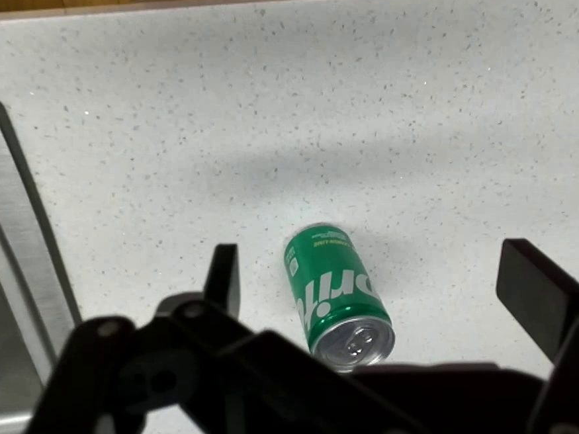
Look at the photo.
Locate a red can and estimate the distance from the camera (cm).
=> I don't see any red can in this image.
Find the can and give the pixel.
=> [337, 277]
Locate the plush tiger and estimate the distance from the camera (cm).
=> I'd need a view that shows the plush tiger, and this one doesn't.
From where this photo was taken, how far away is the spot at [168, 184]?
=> Close to 34.5 centimetres.
